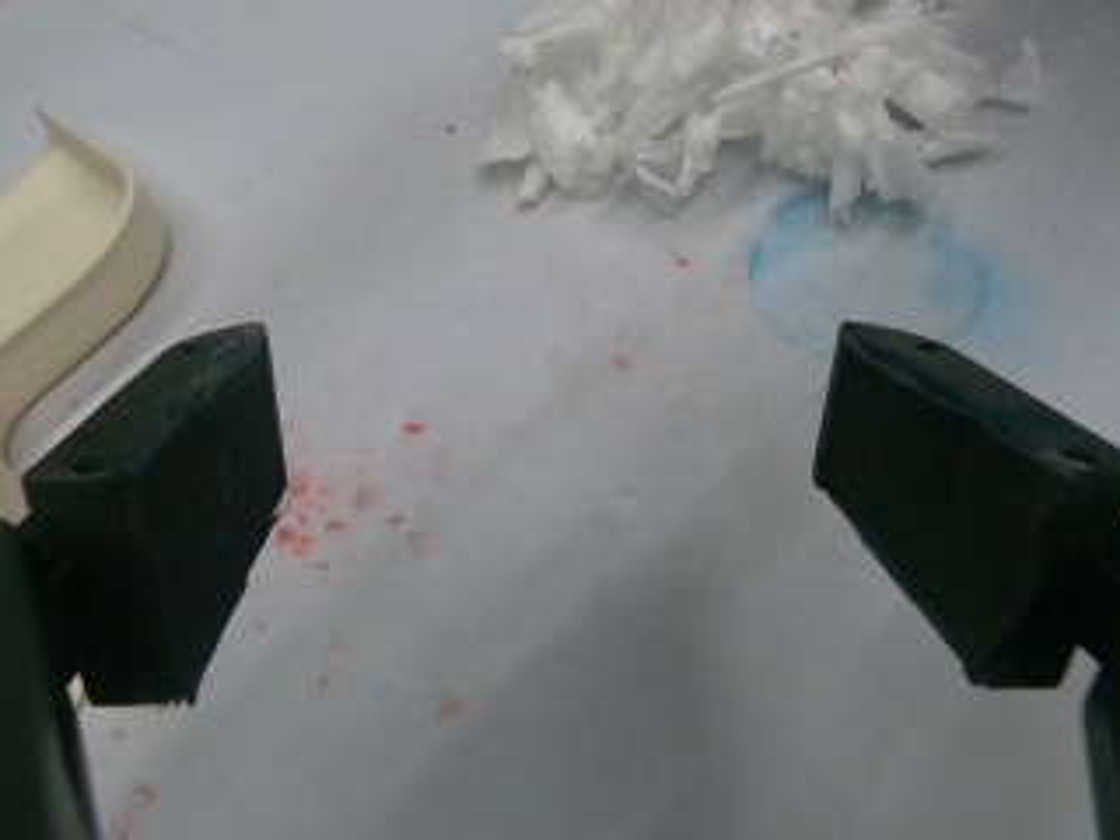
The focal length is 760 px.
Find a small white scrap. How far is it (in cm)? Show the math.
Pixel: (652, 78)
Opposite edges: (498, 110), (974, 110)
Apparent size = 974 - 498 = 476 px
Physical size ≈ 11.3 cm
Distance = focal length × physical size / apparent size = 760 × 11.3 / 476 = 18.0 cm
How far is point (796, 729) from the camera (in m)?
0.115
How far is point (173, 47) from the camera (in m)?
0.279
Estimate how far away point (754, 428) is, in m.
0.143
